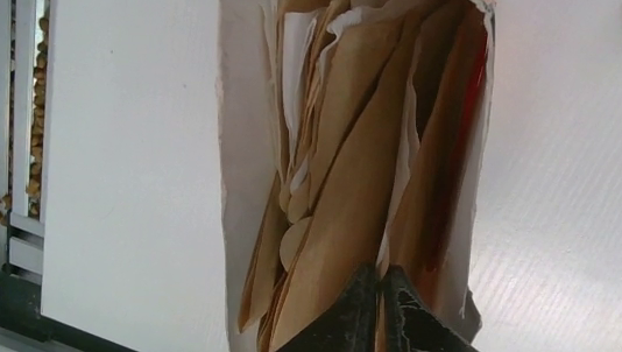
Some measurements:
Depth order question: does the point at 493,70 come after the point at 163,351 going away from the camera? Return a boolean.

false

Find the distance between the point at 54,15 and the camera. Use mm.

I'd estimate 271 millimeters.

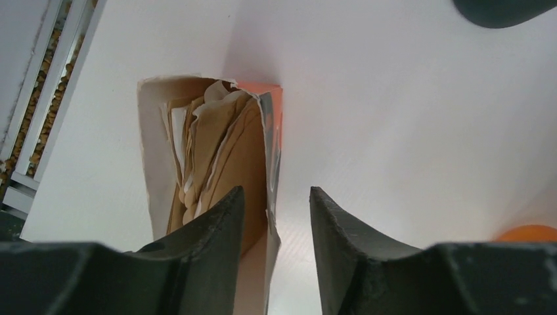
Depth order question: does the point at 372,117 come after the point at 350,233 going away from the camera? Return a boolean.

true

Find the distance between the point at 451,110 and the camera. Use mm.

I'd estimate 254 millimeters.

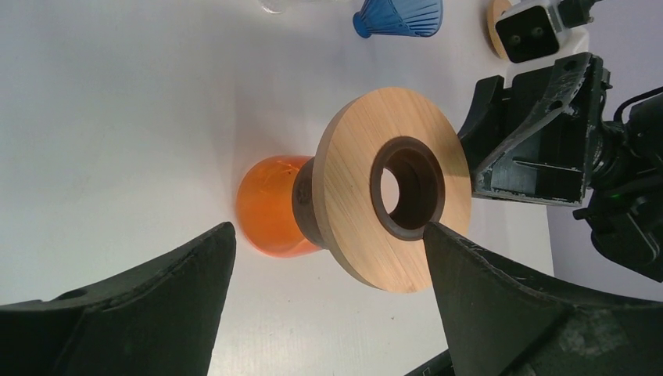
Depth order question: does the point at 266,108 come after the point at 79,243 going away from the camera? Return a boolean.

true

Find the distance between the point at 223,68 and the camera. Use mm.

I'd estimate 283 millimeters.

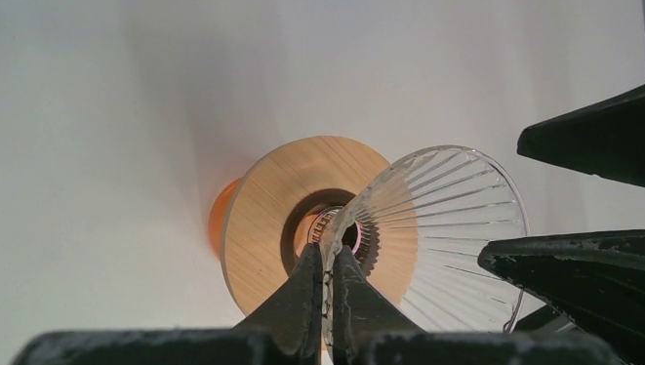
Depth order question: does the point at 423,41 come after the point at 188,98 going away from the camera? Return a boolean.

true

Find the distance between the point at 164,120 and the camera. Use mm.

I'd estimate 329 millimeters.

